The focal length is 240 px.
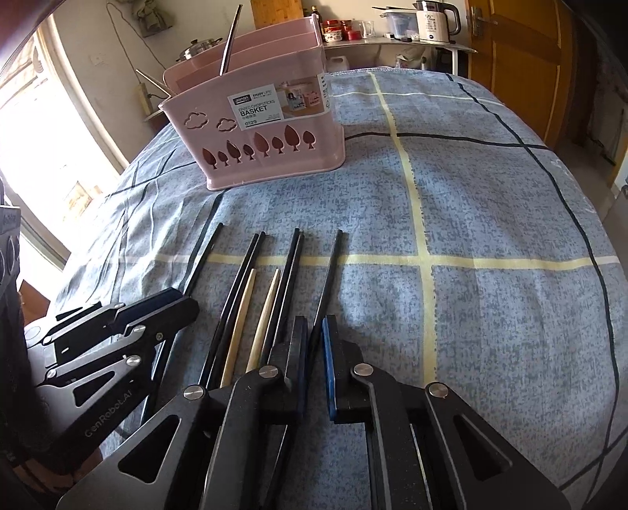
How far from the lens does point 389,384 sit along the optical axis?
7.0 cm

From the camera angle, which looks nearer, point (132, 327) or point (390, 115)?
point (132, 327)

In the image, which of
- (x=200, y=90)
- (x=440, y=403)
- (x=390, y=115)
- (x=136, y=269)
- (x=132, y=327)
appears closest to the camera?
(x=440, y=403)

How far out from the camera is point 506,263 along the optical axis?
0.381ft

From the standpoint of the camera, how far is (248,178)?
218mm

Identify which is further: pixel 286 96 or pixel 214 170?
pixel 214 170

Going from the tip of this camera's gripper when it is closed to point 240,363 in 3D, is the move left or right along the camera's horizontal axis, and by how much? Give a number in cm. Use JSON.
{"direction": "left", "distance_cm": 4.2}

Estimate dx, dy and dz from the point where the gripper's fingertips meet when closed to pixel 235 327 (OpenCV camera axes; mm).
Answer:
(-47, 2, 6)

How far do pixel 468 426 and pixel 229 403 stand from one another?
2.86 inches

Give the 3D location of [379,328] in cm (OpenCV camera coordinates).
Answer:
(3.5, 3.4, 11.9)

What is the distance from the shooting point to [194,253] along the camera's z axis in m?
0.182

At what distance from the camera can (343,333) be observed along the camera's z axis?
122 millimetres

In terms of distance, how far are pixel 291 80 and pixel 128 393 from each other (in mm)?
210

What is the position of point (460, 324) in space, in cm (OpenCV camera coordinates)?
(7.9, 3.2, 10.8)

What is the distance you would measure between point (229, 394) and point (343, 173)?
0.178 metres

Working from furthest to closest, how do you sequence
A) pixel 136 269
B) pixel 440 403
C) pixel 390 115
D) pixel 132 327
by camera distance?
pixel 390 115 → pixel 136 269 → pixel 132 327 → pixel 440 403

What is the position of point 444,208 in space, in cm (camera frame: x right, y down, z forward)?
(9.3, -3.8, 14.8)

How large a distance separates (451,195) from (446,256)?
0.185ft

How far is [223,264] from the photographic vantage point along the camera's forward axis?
167 millimetres

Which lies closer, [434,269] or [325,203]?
[434,269]

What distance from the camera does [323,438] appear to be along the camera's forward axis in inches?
3.72

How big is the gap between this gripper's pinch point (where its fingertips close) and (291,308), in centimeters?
1.9

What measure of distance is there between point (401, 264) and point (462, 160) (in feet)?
0.428

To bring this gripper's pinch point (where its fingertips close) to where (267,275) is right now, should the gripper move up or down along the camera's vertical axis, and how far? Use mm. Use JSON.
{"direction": "up", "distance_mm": 28}

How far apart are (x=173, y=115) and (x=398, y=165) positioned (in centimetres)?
20.3

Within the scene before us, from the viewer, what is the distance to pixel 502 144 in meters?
0.177

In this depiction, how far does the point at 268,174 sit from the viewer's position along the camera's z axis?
0.214 meters
